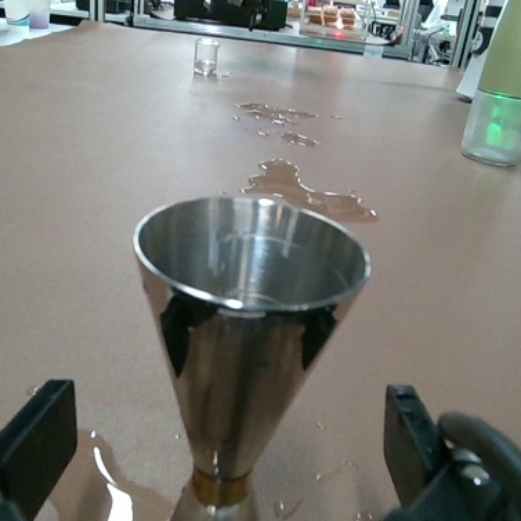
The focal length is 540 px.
Need the left-right offset of the silver measure at (249,335) wrt the fingertips. Give it in mm.
Answer: right: 8
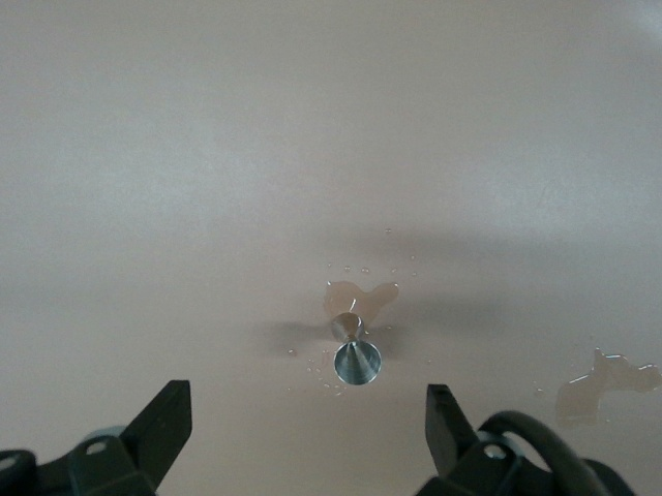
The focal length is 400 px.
Need the left-right offset of the measure at (355,350) wrt the fingertips. Give it in mm.
Answer: right: 32
